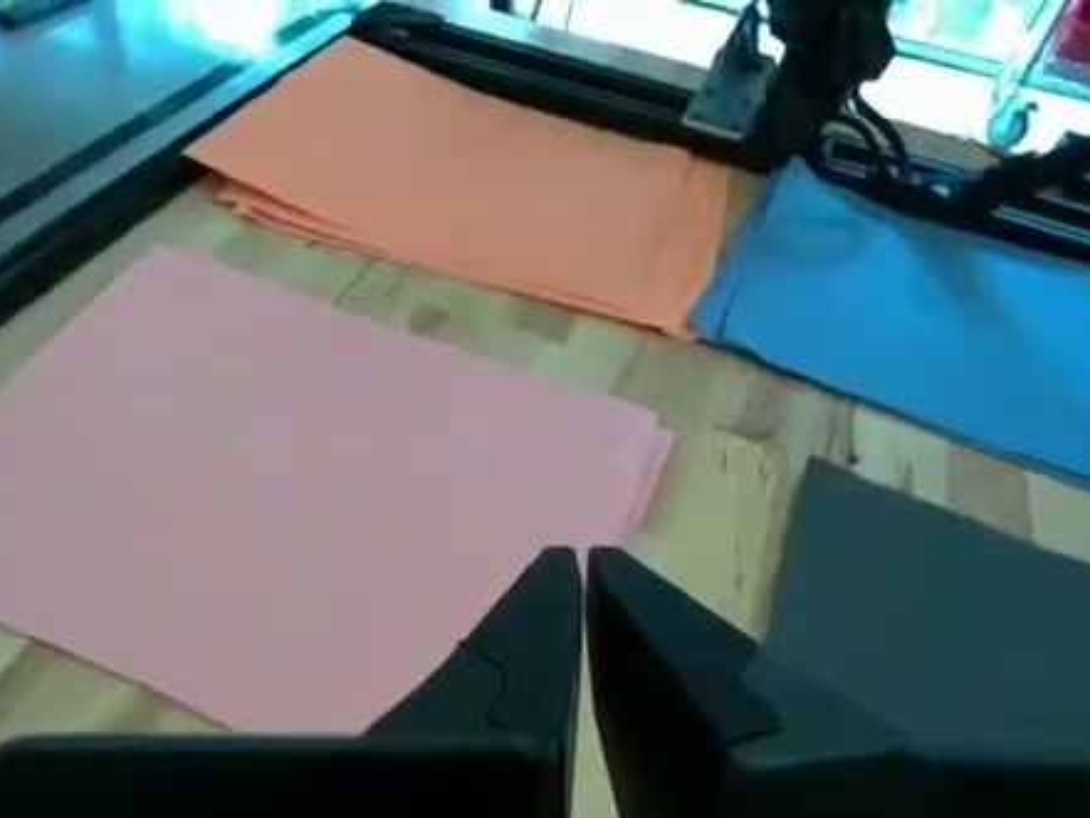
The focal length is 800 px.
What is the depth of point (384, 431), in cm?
37.6
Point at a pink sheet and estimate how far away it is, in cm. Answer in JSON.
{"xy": [245, 497], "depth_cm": 34.3}
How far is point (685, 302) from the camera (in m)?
0.478
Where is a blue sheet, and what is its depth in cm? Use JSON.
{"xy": [1036, 349], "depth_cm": 49.0}
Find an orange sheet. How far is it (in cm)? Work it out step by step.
Location: (381, 161)
Endpoints: (243, 110), (710, 266)
Apparent size = √((710 - 243)² + (266 - 110)²) = 492 px
Actual size ≈ 34.1 cm
Distance from the camera = focal length × actual size / apparent size = 800 × 34.1 / 492 = 55.4 cm
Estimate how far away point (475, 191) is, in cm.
53.3
